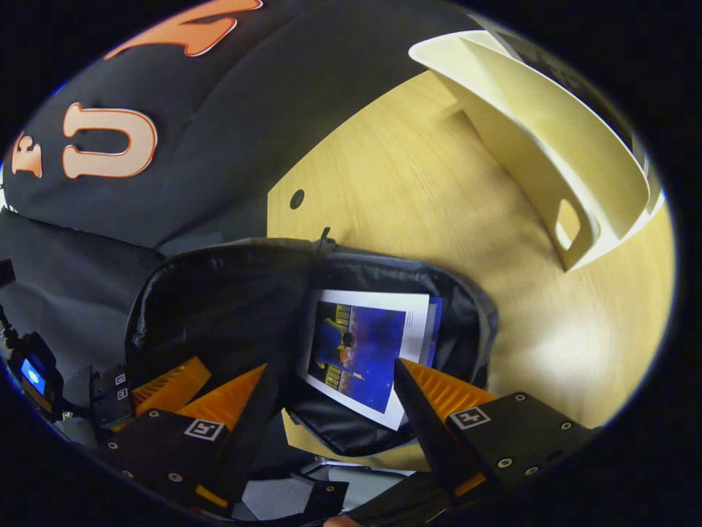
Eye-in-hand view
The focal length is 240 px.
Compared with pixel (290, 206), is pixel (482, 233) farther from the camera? No
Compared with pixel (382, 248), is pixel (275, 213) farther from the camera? Yes
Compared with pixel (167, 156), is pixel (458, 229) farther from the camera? No
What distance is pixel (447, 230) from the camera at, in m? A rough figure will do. 0.29 meters
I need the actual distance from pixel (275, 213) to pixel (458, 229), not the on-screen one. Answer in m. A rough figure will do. 0.52 meters
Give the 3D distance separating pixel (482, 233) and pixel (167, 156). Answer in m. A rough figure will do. 0.67 meters
